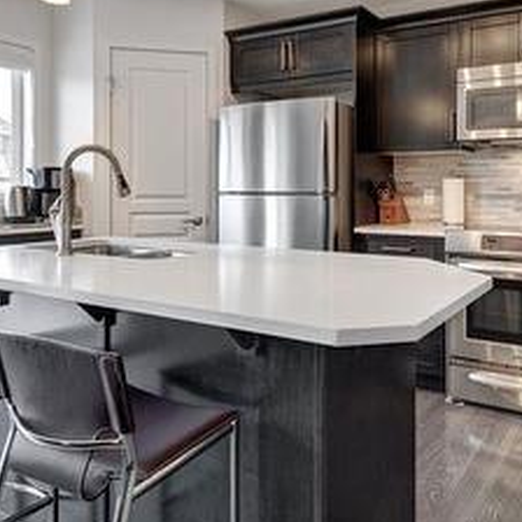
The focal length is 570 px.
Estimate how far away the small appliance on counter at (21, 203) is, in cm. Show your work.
Endpoints: (19, 184), (19, 223)
Real size ≈ 23.7 cm
Size in pixels = 223 - 184 = 39 px
Distance = focal length × real size / size in pixels = 570 × 23.7 / 39 = 346.4 cm
